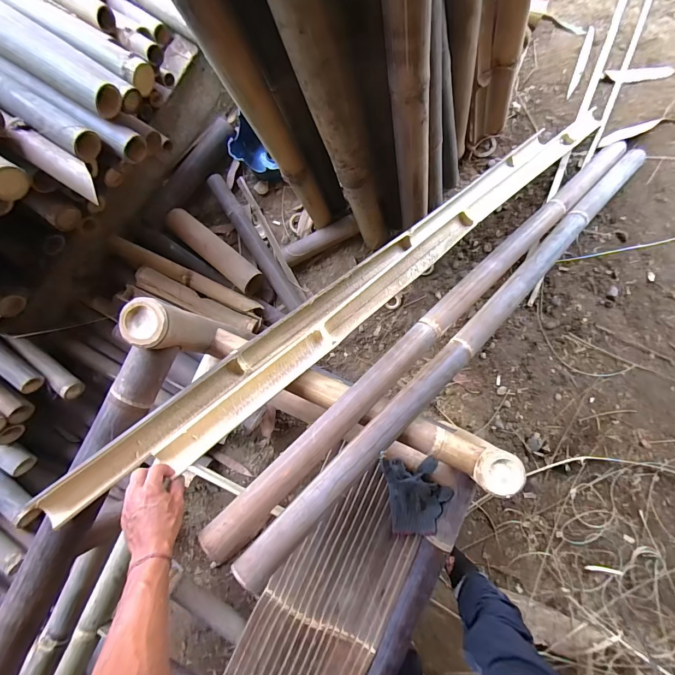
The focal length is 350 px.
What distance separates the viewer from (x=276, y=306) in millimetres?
1167

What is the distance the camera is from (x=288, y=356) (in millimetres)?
678

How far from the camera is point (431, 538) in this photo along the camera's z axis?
74.8cm

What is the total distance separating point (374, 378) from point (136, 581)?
45.0cm

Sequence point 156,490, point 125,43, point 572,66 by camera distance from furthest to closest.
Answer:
point 572,66 → point 125,43 → point 156,490

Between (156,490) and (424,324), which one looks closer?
(156,490)

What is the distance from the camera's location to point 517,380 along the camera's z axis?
3.534ft

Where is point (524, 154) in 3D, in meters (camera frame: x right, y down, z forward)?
(0.563, -0.552, 1.046)

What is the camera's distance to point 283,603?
74.8cm

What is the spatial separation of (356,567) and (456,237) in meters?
0.795

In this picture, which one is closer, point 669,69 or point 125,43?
point 125,43

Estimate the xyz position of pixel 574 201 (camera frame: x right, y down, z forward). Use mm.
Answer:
(640, -366, 937)

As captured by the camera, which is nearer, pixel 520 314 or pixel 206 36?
pixel 206 36

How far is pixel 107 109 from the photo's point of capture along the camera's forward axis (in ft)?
2.355

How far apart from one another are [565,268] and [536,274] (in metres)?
0.379

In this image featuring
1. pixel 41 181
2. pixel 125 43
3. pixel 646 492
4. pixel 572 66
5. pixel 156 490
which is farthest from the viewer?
pixel 572 66

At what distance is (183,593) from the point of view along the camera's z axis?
78.6 cm

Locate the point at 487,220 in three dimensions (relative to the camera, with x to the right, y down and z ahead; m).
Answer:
(0.486, -0.376, 1.122)

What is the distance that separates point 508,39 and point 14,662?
1.586 m

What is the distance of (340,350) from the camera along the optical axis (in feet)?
3.754

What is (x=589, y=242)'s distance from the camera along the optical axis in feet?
3.598

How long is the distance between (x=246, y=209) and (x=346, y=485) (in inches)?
37.33

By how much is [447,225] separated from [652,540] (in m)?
1.078
